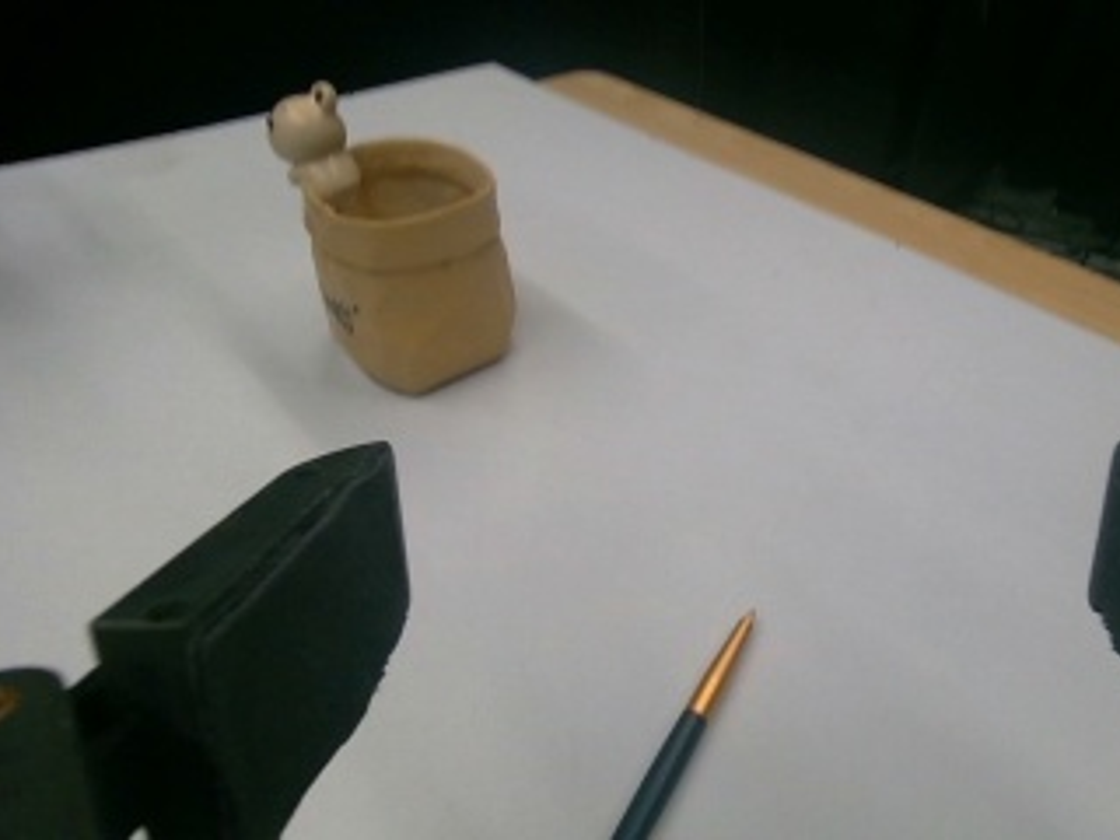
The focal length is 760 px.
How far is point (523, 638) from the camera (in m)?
0.23
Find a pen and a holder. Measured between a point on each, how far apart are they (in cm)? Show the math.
Pen: at (680, 736), depth ≈ 20.3 cm
Holder: at (411, 264), depth ≈ 27.2 cm
Offset across the image ≈ 17.0 cm
Depth offset = 27.2 - 20.3 = 6.9 cm
Distance = √(offset across the image² + depth offset²) = √(17.0² + 6.9²) = 18.3 cm
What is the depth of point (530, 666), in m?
0.22
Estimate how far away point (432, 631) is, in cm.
22.9
